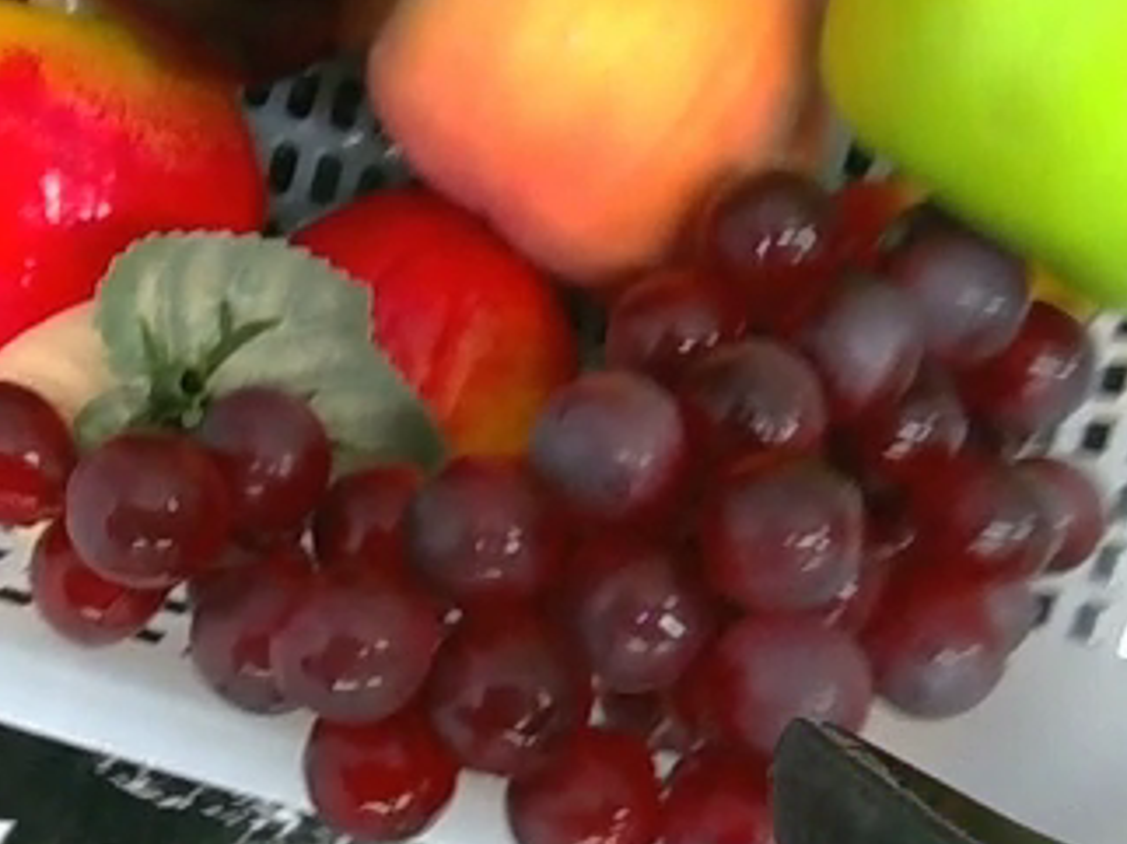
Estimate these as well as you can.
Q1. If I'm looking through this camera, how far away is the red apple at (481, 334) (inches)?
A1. 8.7

